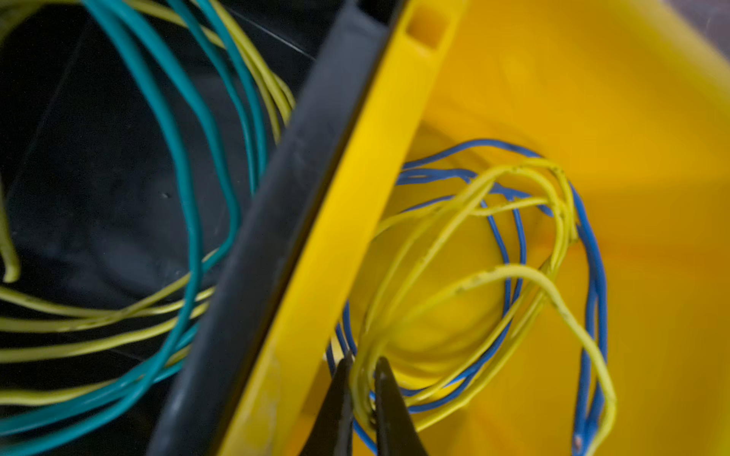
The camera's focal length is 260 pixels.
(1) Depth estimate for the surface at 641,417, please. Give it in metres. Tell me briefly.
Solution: Looks like 0.078 meters.
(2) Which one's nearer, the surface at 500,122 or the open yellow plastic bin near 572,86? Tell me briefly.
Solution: Going with the open yellow plastic bin near 572,86.
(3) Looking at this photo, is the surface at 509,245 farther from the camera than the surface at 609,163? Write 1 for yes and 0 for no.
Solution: 1
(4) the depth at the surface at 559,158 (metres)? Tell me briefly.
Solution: Estimated at 0.103 meters.
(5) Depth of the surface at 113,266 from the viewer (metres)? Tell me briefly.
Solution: Somewhere near 0.105 meters.
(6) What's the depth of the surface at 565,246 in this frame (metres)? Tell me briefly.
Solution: Somewhere near 0.109 meters.
